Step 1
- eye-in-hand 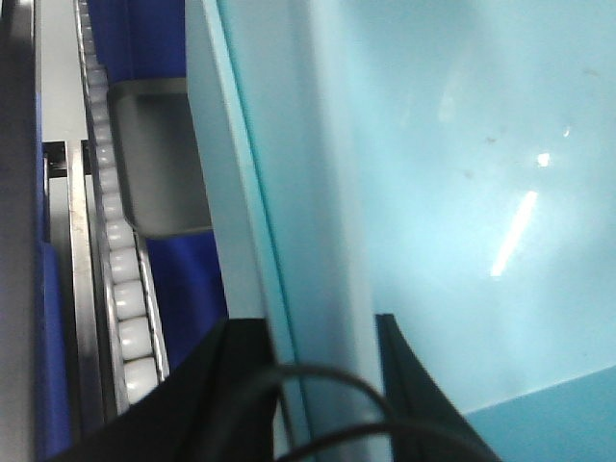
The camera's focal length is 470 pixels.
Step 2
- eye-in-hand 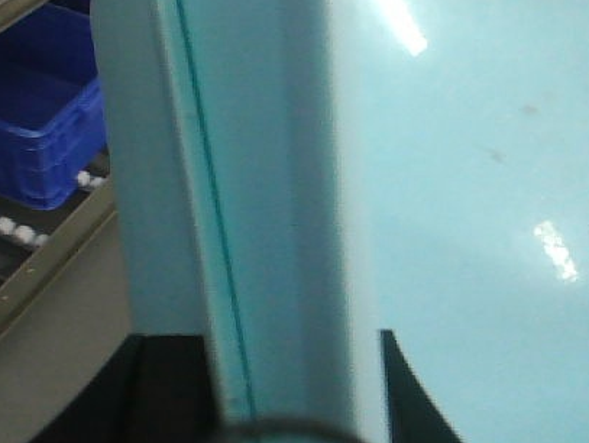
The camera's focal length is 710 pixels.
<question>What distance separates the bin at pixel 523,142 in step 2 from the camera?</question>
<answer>199mm.</answer>
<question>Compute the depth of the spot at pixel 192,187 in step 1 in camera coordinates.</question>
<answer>490mm.</answer>
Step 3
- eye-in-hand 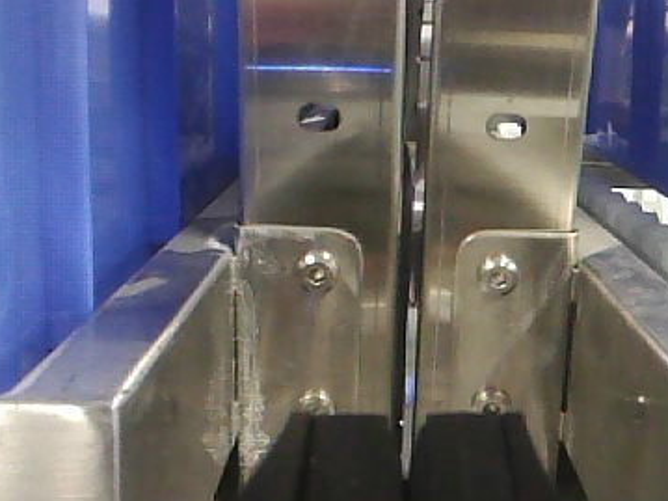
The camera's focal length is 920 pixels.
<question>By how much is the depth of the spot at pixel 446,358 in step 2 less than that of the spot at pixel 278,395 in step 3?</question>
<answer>113mm.</answer>
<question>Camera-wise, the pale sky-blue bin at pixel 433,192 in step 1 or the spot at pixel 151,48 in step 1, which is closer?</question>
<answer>The pale sky-blue bin at pixel 433,192 in step 1.</answer>
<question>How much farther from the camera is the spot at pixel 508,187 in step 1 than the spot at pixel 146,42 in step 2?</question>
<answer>85mm.</answer>
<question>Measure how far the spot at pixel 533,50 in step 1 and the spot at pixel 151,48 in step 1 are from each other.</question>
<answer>410mm.</answer>
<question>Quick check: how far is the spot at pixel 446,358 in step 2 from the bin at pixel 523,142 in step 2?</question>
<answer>62mm.</answer>
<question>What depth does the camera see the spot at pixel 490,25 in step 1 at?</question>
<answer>206mm.</answer>
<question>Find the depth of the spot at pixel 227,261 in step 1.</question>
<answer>178mm.</answer>
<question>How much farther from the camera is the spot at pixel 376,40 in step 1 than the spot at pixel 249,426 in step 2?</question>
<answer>100mm.</answer>
